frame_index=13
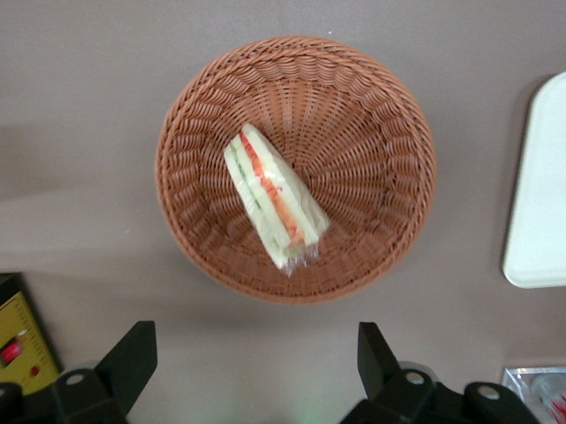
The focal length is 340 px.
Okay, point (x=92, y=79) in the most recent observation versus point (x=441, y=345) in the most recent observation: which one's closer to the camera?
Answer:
point (x=92, y=79) in the most recent observation
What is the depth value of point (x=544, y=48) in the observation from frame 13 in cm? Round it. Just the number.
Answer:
35
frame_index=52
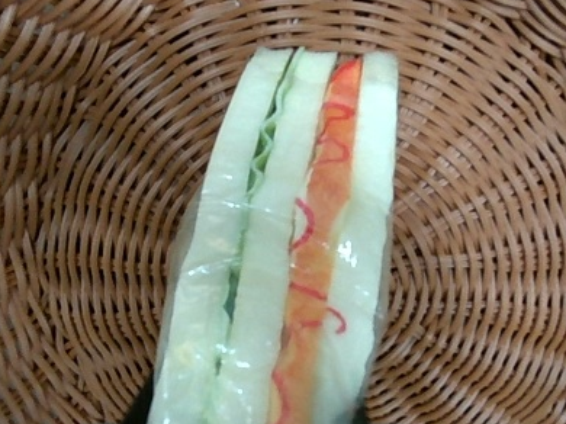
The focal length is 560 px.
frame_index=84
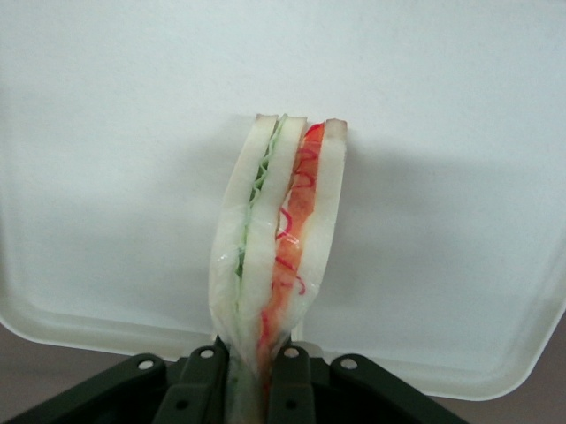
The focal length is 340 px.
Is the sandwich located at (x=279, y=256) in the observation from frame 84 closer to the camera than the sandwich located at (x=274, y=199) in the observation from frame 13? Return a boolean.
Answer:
True
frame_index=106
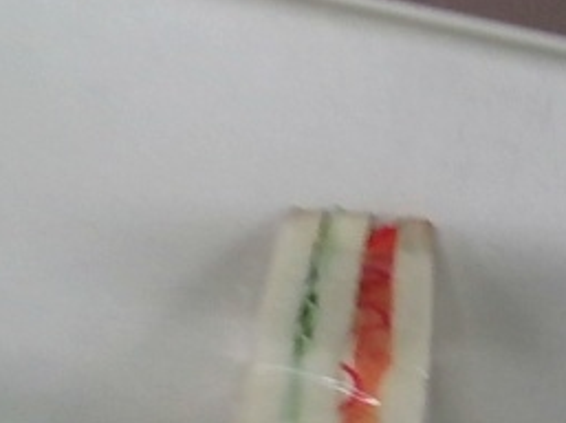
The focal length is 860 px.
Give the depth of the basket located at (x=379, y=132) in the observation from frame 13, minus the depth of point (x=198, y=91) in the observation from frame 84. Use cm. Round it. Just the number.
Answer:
19
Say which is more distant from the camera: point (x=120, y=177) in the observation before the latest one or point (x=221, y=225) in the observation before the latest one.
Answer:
point (x=120, y=177) in the observation before the latest one
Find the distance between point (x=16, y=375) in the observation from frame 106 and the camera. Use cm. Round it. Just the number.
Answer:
29
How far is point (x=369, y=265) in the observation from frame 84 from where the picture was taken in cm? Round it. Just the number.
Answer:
22
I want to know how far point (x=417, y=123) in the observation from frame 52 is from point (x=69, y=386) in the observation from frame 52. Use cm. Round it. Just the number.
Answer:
17
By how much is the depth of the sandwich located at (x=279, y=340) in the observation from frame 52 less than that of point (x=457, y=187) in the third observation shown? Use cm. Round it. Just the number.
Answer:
8
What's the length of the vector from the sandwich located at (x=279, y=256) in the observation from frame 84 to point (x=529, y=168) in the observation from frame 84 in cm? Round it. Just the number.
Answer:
17
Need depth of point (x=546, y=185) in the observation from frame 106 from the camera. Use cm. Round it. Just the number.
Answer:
27
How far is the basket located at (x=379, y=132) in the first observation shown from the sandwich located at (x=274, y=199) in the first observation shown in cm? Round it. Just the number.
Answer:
15
